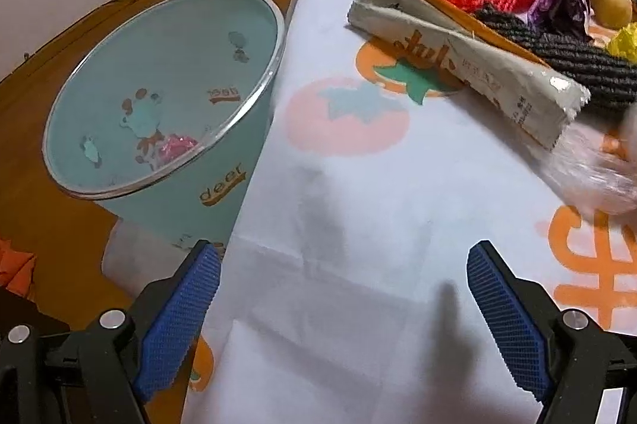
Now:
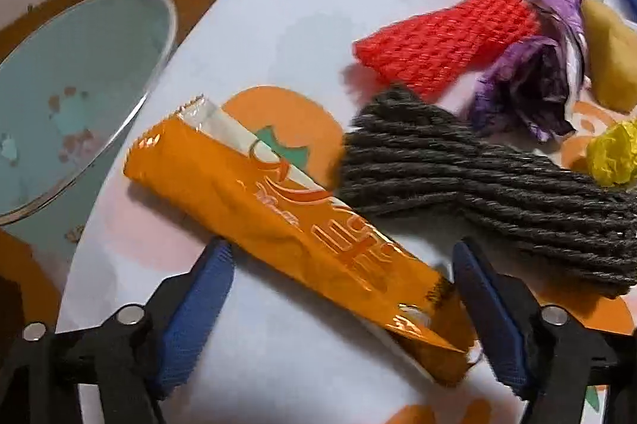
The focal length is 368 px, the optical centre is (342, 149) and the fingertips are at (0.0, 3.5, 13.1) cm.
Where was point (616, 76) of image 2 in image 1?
[610, 5]
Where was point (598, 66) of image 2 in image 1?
out of view
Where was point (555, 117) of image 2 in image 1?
[579, 32]
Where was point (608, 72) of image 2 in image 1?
[604, 2]
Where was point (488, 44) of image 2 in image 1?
out of view
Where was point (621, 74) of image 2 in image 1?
[614, 3]
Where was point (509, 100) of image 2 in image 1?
[550, 23]
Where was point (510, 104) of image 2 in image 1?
[551, 26]
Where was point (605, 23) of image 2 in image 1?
out of view
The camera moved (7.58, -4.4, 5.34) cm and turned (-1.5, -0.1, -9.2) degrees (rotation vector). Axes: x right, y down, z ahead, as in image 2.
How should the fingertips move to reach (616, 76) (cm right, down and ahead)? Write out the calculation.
In image 1: (610, 5)
Lens distortion: too large to triangulate
Depth ≈ 16.0 cm
Right of the camera ≈ 15.3 cm
Down from the camera ≈ -4.1 cm
From the fingertips = (right, down, depth) - fingertips = (15.3, -4.1, 16.0) - (0.0, 3.5, 13.1) = (15.3, -7.6, 2.9) cm
Between the fingers? no
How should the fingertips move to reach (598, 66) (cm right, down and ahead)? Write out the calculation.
In image 1: out of view, so can't triangulate
Depth ≈ 17.1 cm
Right of the camera ≈ 14.8 cm
Down from the camera ≈ -4.8 cm
From the fingertips = (right, down, depth) - fingertips = (14.8, -4.8, 17.1) - (0.0, 3.5, 13.1) = (14.8, -8.3, 4.0) cm
Between the fingers? no
